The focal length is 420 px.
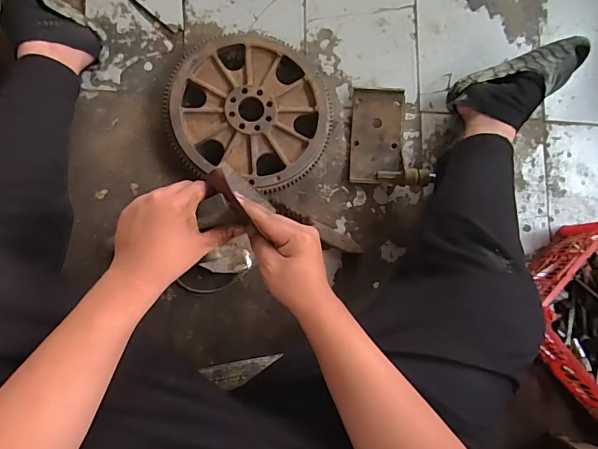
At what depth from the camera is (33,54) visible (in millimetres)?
642

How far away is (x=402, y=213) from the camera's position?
34.36 inches

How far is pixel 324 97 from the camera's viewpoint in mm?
825

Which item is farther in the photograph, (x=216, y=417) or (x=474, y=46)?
(x=474, y=46)

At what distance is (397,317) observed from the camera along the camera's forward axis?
0.67 meters

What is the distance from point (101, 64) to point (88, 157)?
0.18 metres

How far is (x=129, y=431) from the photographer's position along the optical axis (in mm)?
414

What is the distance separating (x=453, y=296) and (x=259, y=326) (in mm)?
363

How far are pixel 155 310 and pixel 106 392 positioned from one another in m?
0.34

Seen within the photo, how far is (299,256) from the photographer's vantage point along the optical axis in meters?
0.46

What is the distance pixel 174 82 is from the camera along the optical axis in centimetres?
76.3

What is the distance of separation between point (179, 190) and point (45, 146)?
0.29 metres

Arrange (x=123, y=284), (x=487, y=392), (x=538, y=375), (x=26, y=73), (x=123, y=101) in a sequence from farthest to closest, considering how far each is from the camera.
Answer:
(x=538, y=375) → (x=123, y=101) → (x=26, y=73) → (x=487, y=392) → (x=123, y=284)

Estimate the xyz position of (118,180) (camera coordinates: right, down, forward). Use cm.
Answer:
(-33.7, -8.2, 77.0)

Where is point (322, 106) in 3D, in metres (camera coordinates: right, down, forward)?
(0.045, -0.228, 0.821)

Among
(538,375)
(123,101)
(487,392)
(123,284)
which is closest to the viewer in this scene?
(123,284)

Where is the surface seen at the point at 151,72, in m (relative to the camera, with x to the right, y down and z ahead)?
(-0.287, -0.294, 0.802)

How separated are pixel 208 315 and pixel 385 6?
0.73m

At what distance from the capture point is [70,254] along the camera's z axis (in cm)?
72.6

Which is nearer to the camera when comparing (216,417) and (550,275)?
(216,417)

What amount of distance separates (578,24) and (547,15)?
70 mm

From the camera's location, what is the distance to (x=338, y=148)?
34.00 inches

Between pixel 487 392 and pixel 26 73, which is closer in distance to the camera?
pixel 487 392
